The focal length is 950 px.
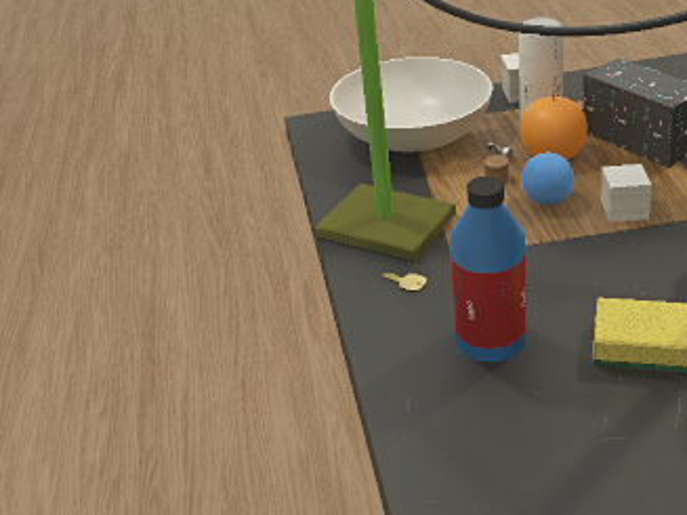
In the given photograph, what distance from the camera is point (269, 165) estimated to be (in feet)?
9.598

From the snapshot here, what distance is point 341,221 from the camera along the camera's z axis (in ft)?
3.296

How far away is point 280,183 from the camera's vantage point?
2.825m

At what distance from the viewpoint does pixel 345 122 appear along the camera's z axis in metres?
1.111

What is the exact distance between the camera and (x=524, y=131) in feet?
3.484

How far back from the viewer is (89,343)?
2325mm

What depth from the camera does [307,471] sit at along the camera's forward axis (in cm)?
191.1

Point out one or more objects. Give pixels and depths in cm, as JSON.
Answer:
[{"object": "ball", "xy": [547, 179], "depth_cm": 97.3}, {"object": "sponge", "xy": [650, 335], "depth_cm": 78.1}, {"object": "bottle", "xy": [488, 276], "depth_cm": 77.1}]

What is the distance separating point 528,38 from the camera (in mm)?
1076
